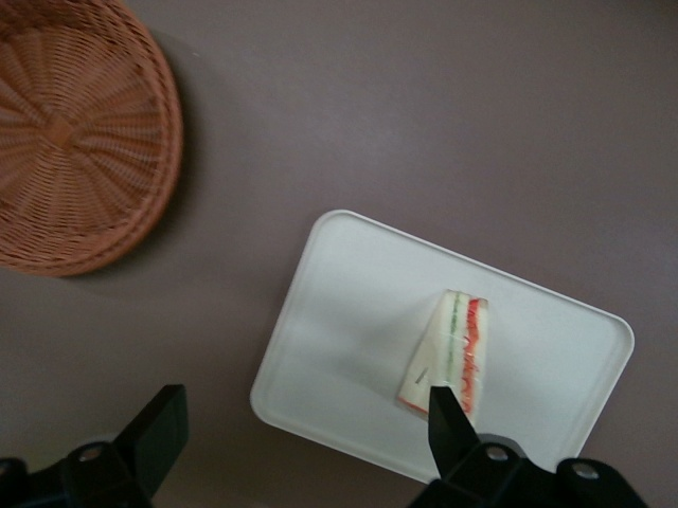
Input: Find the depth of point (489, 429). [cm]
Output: 48.0 centimeters
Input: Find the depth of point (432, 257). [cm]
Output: 45.6 centimeters
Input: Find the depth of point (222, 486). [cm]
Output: 50.4 centimeters
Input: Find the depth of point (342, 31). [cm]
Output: 42.9 centimeters
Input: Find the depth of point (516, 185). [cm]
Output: 44.3 centimeters
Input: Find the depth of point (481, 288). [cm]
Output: 45.8 centimeters
